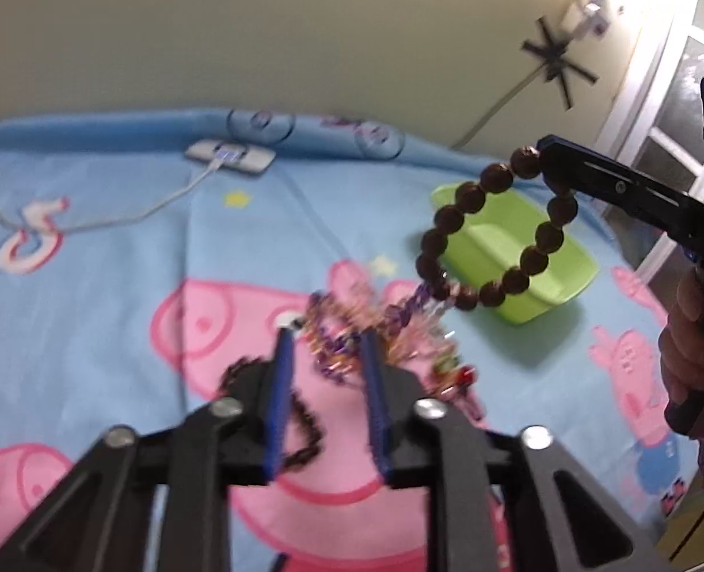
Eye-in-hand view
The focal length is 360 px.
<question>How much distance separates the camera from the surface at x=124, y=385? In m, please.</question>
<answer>Approx. 0.178 metres</answer>
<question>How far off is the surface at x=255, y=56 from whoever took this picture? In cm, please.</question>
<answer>Approx. 33.4 centimetres</answer>
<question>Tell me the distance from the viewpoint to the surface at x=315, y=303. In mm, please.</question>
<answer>Approx. 270 millimetres</answer>
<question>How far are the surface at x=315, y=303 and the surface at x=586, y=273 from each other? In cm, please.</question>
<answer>Approx. 30.7 centimetres</answer>
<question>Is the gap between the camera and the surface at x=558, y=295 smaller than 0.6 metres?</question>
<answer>Yes</answer>
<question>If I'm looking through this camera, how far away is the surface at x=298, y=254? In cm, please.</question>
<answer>Approx. 30.3 centimetres</answer>
